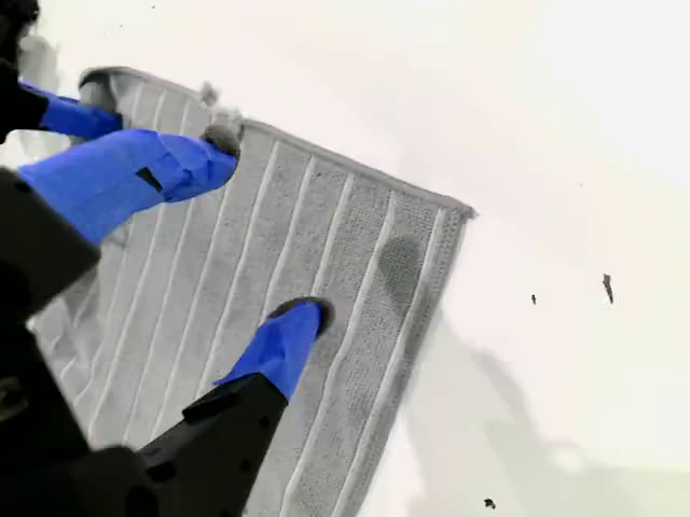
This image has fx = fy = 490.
### What depth does the camera see the spot at column 228, row 26 at (cm)? Leave out the unit.
27.2

### Please report the distance between the lens and the towel at column 356, row 269. [cm] Leave out the unit.
20.7

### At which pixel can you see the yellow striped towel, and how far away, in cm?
No yellow striped towel in view.

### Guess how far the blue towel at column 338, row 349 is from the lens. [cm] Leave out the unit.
Can't see any blue towel.

